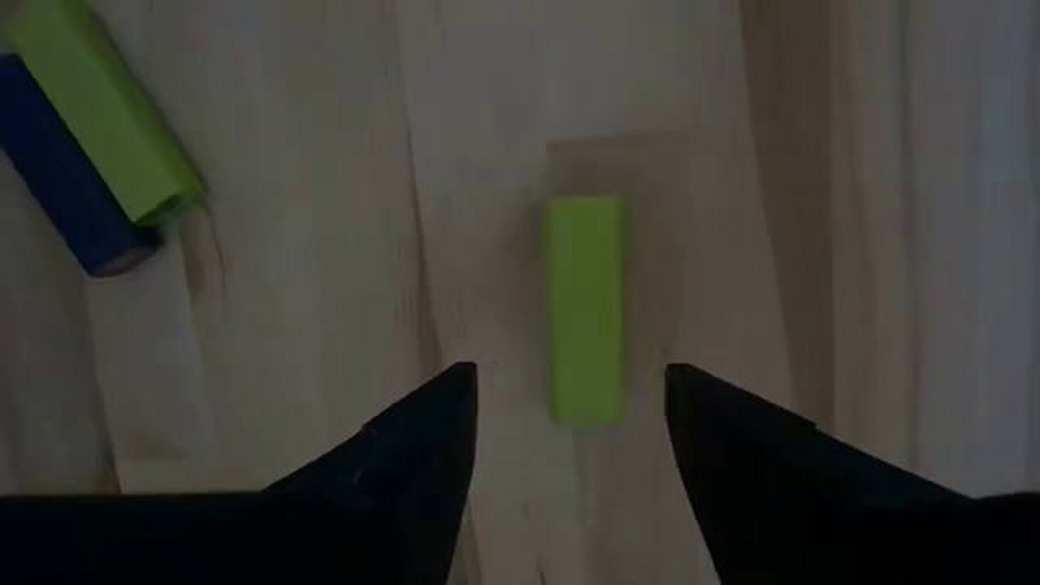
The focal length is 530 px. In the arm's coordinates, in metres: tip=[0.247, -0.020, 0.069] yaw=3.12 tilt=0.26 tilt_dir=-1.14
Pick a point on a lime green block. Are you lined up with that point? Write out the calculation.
Lime green block: pixel (56, 34)
Where the gripper would land: (580, 327)
Error right in the picture ≈ -0.176 m
Error up in the picture ≈ 0.095 m
Picture right, in the arm's axes = (cos(yaw), sin(yaw)) = (cos(3.12), sin(3.12)) = (-1.000, 0.022)
Picture up, in the arm's axes = (-sin(yaw), cos(yaw)) = (-0.022, -1.000)
Move = error right × picture right + error up × picture up = -0.176 × (-1.000, 0.022) + 0.095 × (-0.022, -1.000) = (0.174, -0.099) m
Target = tip + move = (0.247, -0.020) + (0.174, -0.099) = (0.421, -0.119) m
Distance to move = √(0.174² + (-0.099)²) = 0.200 m
Lined up (within 0.02 m)? 0.200 ≥ 0.02, so no
